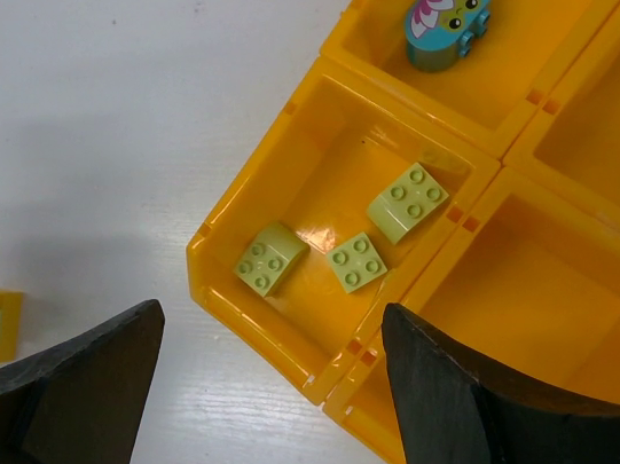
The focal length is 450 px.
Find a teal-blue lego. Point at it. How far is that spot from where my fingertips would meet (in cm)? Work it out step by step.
Where the fingertips would meet: at (270, 312), depth ≈ 14.9 cm
Teal-blue lego: at (449, 13), depth ≈ 27.8 cm
Ahead = object depth - fingertip depth = 27.8 - 14.9 = 12.9 cm
Right of the fingertips ≈ 10.7 cm
Down from the fingertips ≈ -17.1 cm
Total distance = sqrt(ahead^2 + right^2 + down^2) = sqrt(12.9^2 + 10.7^2 + (-17.1)^2) = 23.9 cm
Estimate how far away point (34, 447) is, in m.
0.077
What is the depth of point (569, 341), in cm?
27.5
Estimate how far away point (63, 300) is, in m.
0.392
